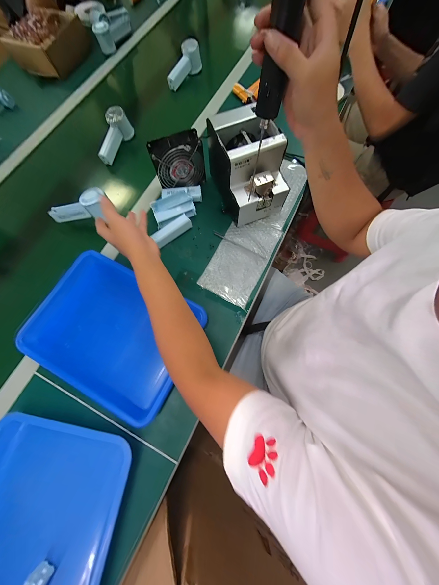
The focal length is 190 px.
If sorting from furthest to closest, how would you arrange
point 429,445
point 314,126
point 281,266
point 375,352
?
point 281,266, point 314,126, point 375,352, point 429,445

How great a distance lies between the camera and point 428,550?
4.05 inches

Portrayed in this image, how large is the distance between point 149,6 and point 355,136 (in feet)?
3.577

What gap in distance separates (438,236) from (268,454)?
0.308 m

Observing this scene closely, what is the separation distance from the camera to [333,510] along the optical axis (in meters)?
0.127

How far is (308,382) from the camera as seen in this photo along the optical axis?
0.232 meters

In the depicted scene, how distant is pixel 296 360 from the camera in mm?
300

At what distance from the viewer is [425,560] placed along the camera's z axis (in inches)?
3.99

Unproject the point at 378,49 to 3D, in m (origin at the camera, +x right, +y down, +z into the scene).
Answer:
(0.529, -0.809, 0.645)

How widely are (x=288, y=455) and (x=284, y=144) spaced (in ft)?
1.596

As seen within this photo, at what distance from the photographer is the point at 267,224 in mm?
493

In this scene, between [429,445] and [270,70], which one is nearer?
[429,445]

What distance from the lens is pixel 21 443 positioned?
434 mm

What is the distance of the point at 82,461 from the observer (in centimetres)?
46.7

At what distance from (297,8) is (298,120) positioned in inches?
3.97

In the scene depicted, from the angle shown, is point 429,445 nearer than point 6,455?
Yes

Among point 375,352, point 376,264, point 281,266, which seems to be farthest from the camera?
point 281,266

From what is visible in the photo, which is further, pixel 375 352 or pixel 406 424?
pixel 375 352

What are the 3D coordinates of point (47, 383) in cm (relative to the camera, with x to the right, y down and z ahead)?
(-35.8, 18.9, 40.4)

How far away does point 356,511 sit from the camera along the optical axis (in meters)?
0.122

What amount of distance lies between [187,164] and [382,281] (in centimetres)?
46.1

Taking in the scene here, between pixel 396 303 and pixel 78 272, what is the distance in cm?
56.2

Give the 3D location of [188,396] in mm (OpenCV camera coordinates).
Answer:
(-44, 147, 274)
